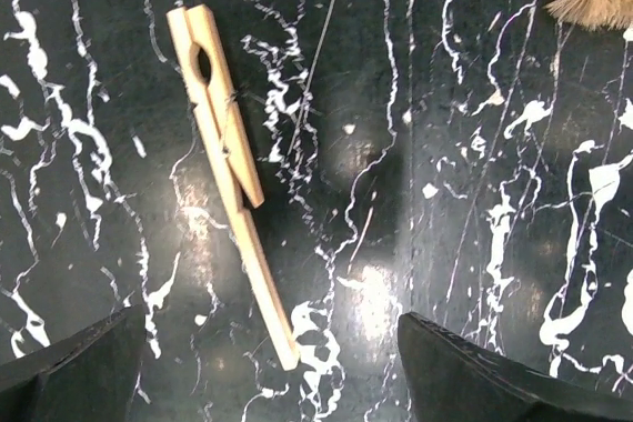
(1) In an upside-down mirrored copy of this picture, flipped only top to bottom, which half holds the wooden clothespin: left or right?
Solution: Left.
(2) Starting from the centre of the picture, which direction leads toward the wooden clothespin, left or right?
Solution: Left.
